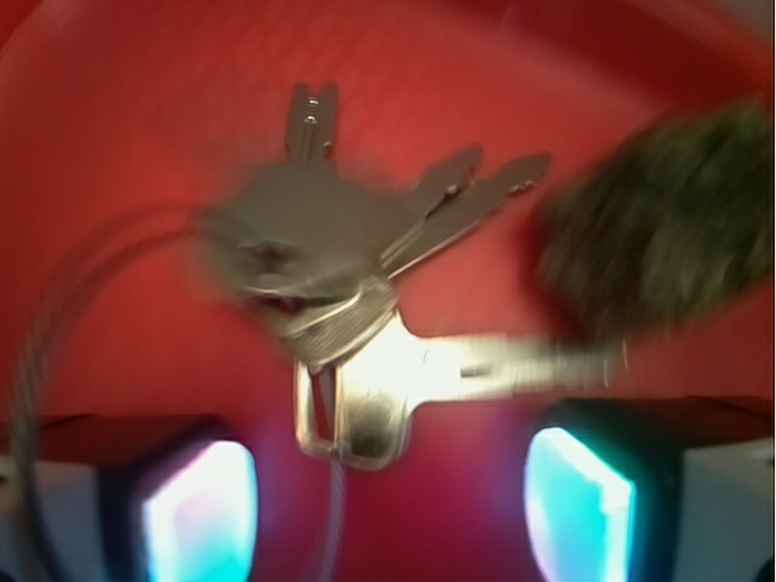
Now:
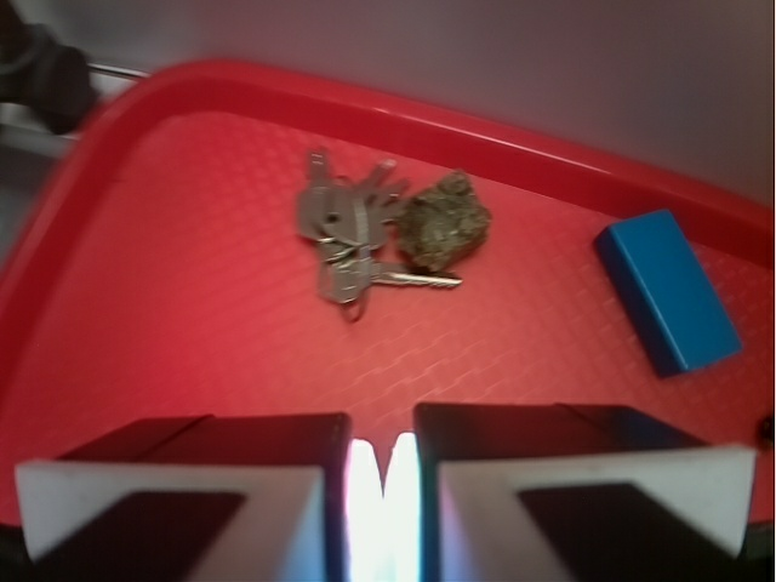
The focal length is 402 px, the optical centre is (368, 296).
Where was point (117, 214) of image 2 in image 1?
out of view
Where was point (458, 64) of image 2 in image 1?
out of view
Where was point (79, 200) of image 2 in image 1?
out of view
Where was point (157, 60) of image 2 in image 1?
out of view
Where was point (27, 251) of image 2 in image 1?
out of view
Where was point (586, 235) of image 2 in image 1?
out of view
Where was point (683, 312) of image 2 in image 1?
out of view
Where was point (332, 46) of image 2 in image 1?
out of view
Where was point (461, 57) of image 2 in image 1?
out of view
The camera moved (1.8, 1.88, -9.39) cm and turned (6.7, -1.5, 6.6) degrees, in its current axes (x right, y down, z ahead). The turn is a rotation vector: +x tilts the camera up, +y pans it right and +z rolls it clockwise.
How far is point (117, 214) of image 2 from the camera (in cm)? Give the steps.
Same point in image 1: out of view, so can't triangulate
Estimated depth ≈ 17.4 cm
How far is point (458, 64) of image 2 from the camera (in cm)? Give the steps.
Same point in image 1: out of view, so can't triangulate
Estimated depth ≈ 16.2 cm
